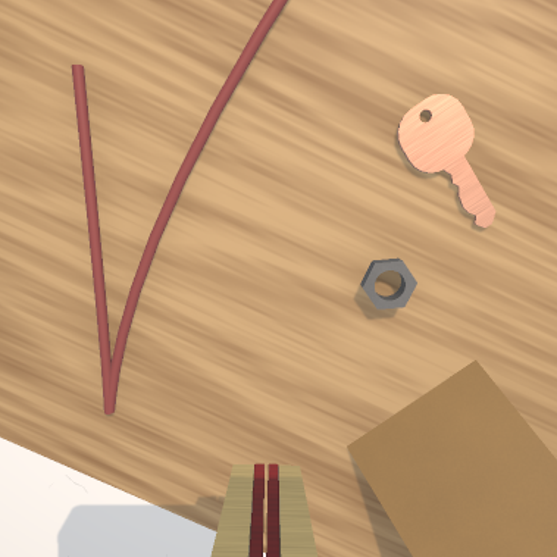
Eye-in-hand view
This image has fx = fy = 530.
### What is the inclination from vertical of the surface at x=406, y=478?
about 53 degrees

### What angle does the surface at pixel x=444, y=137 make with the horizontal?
about 0 degrees

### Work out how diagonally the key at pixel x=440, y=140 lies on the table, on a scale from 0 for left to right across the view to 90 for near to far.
about 56 degrees

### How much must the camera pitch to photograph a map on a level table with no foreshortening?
about 9 degrees

